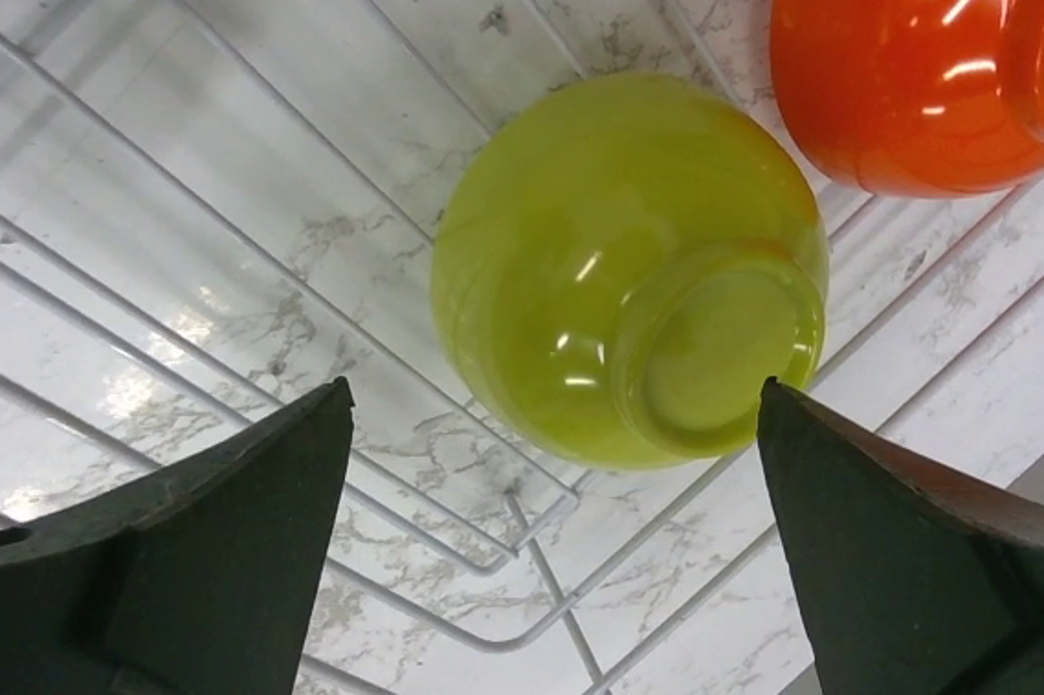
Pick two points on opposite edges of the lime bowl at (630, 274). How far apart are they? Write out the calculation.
Actual size ≈ 9.8 cm
Edges: (503, 421), (764, 133)
Apparent size = sqrt((764 - 503)^2 + (421 - 133)^2) = 389 px
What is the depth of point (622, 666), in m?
0.318
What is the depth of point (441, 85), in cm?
19.6
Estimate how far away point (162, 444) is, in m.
0.213
